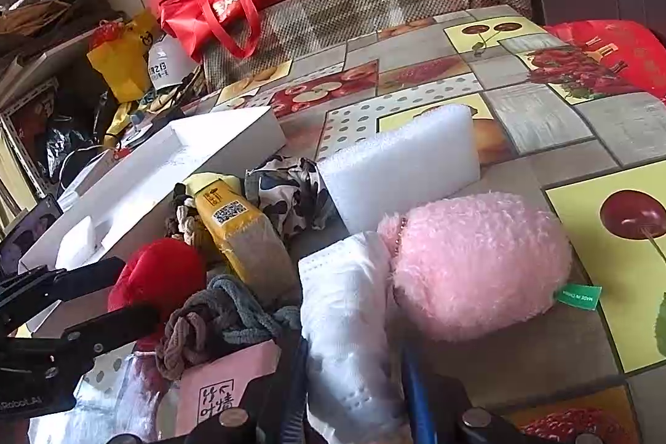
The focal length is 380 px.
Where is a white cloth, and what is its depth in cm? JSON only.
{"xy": [353, 399], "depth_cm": 9.3}
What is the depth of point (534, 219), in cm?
12.7
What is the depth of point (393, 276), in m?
0.13
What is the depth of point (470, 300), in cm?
12.0
